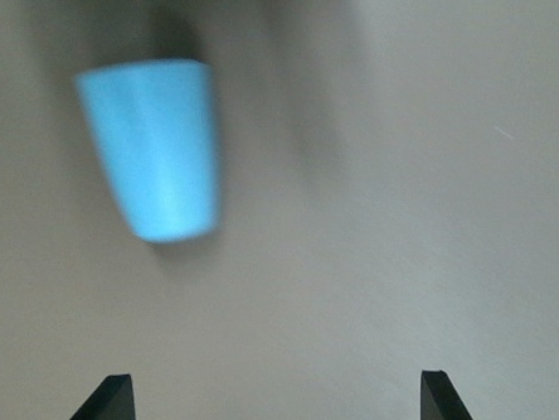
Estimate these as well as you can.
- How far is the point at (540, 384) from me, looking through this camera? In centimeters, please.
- That's 35.2 centimeters.
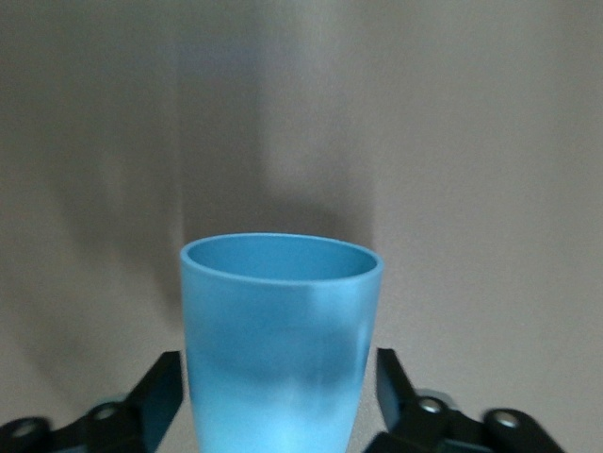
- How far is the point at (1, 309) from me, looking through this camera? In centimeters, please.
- That's 17.0 centimeters.
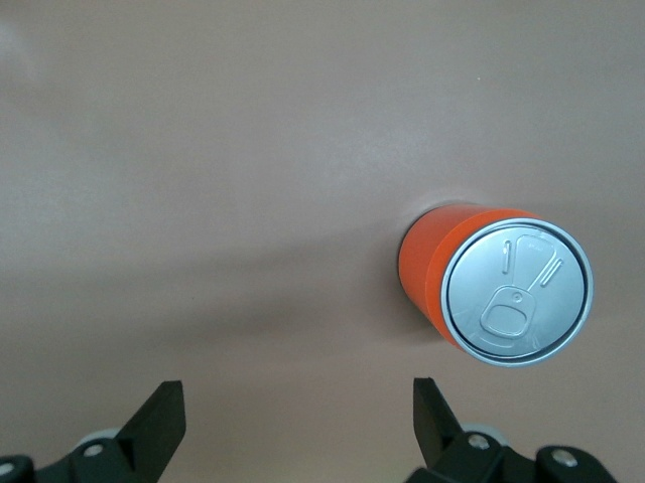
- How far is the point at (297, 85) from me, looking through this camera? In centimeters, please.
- That's 58.7 centimeters.
